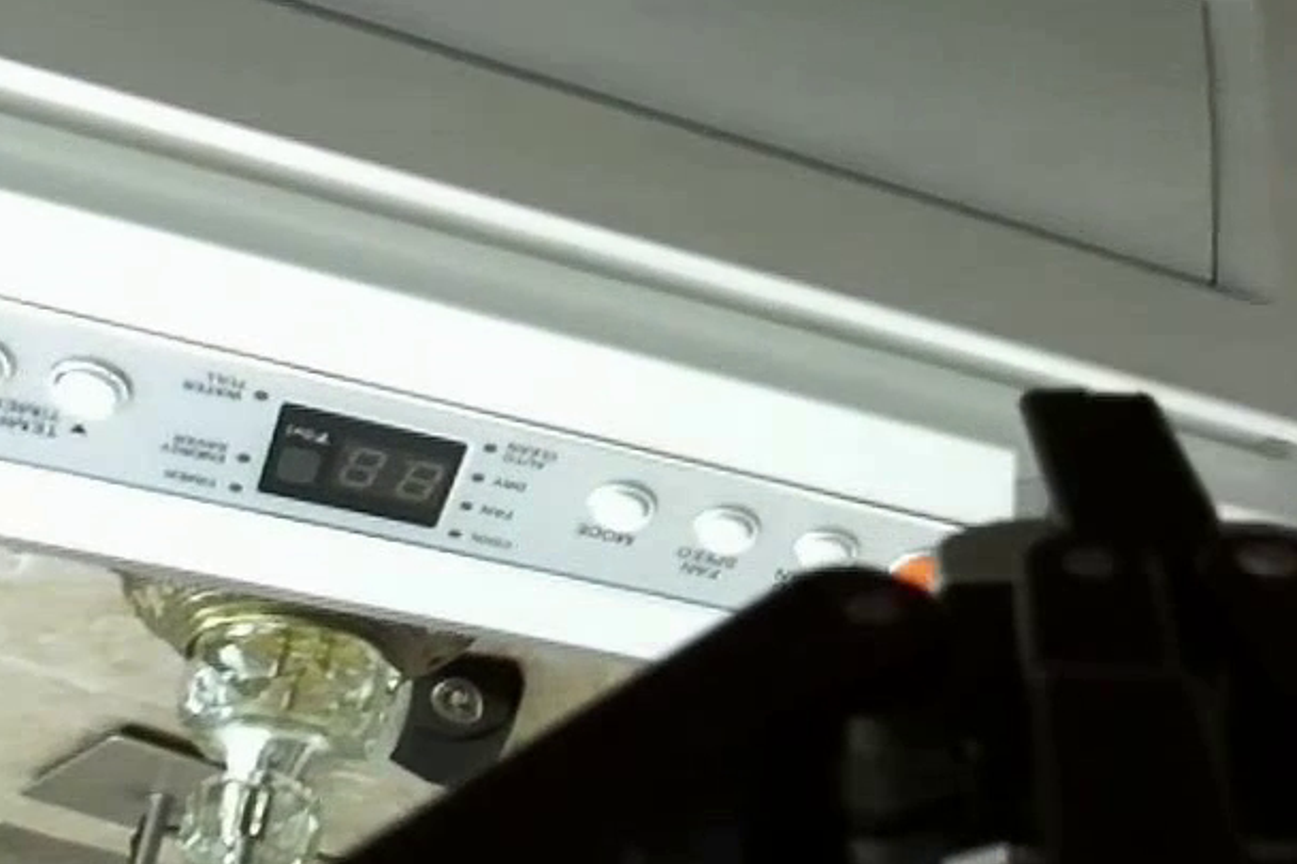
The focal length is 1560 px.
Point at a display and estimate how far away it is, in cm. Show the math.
Location: (365, 468)
Endpoints: (270, 446), (451, 487)
Apparent size = √((451 - 270)² + (487 - 446)²) = 186 px
True size ≈ 4.0 cm
Depth = focal length × true size / apparent size = 1560 × 4.0 / 186 = 33.5 cm
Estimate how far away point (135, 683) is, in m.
0.991
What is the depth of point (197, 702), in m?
0.804
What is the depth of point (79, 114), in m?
0.293
